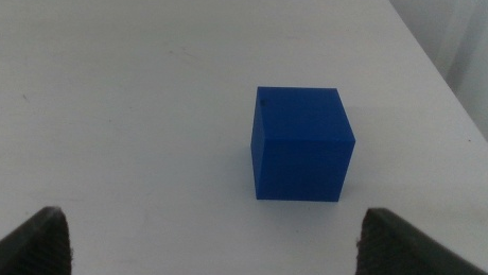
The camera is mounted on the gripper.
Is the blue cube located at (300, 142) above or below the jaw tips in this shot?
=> above
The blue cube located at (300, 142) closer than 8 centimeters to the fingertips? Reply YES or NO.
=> NO
